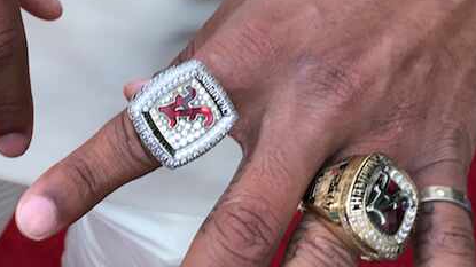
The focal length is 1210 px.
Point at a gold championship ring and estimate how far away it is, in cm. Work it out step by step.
Location: (366, 204)
Edge pixels: (319, 172), (410, 235)
Apparent size = sqrt((410 - 319)^2 + (235 - 172)^2) = 111 px
Real size: about 3.4 cm
Depth = focal length * real size / apparent size = 1210 * 3.4 / 111 = 37.1 cm
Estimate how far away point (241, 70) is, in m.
0.40
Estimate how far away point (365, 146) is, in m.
0.39
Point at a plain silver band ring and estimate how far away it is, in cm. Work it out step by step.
Location: (445, 196)
Edge pixels: (420, 190), (473, 205)
Apparent size = sqrt((473 - 420)^2 + (205 - 190)^2) = 55 px
Real size: about 1.7 cm
Depth = focal length * real size / apparent size = 1210 * 1.7 / 55 = 37.4 cm
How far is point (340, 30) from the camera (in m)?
0.41
